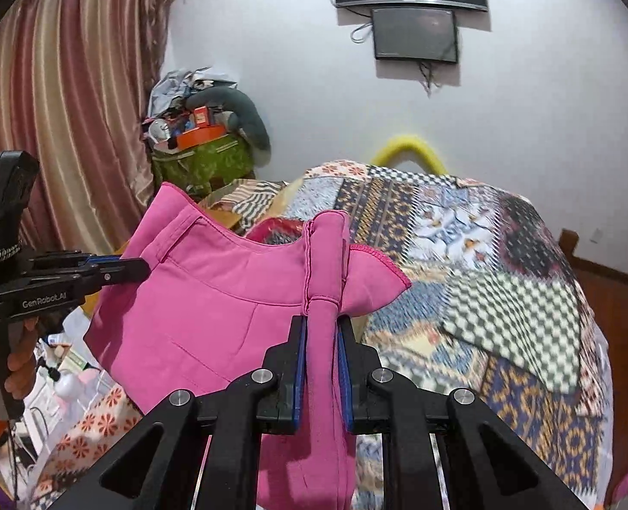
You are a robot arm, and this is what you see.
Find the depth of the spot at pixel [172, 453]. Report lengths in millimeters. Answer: 44
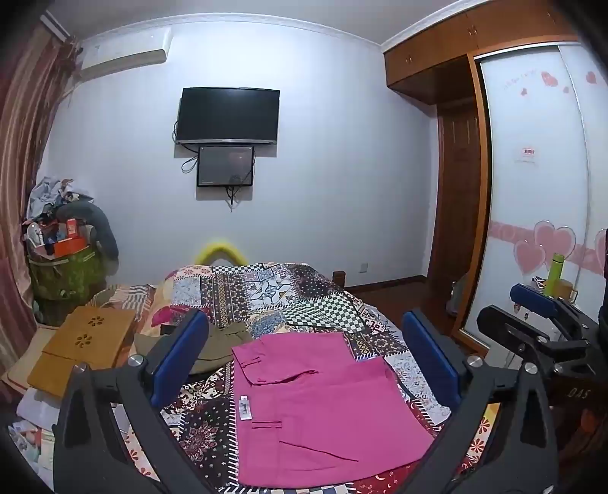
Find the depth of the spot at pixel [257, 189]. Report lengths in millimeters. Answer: 1652
